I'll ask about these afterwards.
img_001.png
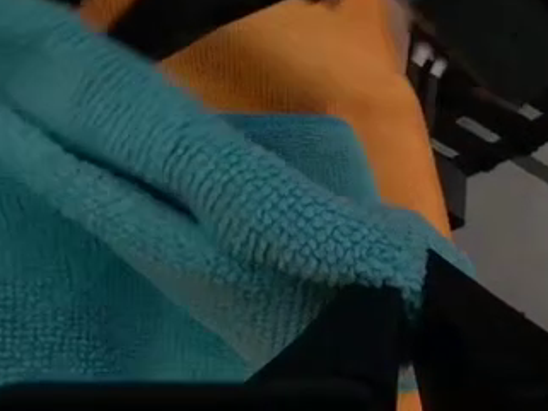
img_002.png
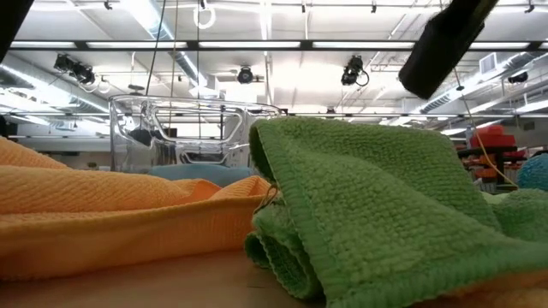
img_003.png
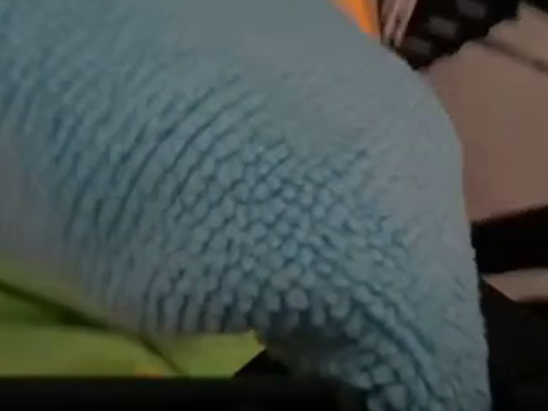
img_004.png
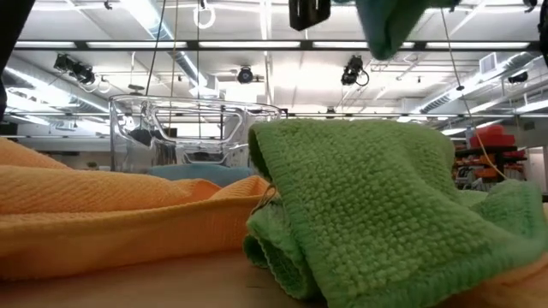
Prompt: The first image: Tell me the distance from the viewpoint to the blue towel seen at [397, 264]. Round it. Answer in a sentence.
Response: That's 9 centimeters.

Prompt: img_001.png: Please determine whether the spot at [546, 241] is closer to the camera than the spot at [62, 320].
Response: no

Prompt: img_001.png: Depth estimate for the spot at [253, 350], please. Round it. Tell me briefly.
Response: 11 centimeters.

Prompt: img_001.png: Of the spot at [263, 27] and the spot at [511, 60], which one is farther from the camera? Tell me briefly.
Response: Probably the spot at [263, 27].

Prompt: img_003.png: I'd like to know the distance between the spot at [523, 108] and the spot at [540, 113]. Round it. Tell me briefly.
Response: Around 10 centimeters.

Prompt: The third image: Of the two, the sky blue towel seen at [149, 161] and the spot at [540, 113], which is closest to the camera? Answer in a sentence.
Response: The closer one is the sky blue towel seen at [149, 161].

